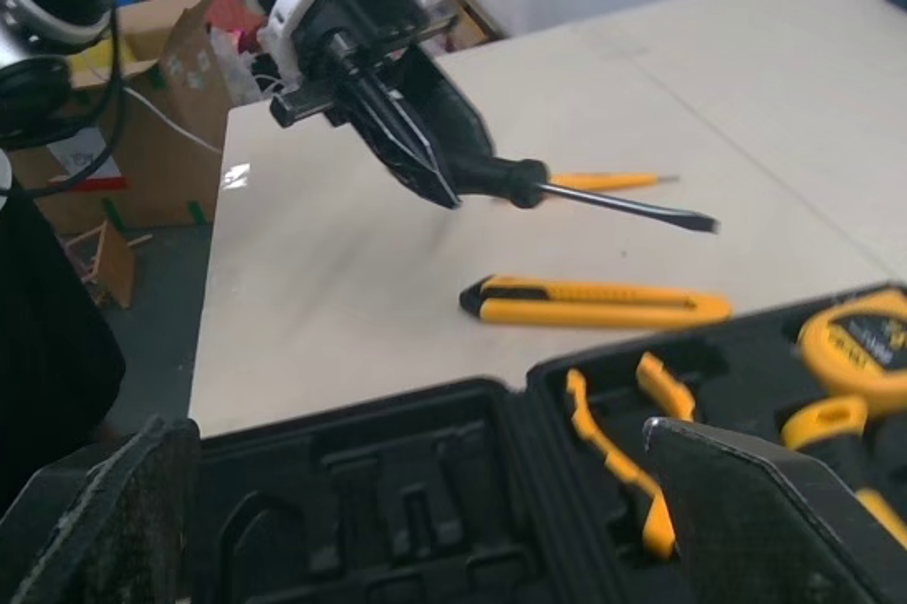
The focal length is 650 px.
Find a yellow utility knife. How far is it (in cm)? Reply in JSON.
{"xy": [500, 300], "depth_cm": 36.4}
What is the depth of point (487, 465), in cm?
28.3
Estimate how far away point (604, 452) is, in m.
0.265
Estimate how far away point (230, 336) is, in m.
0.417
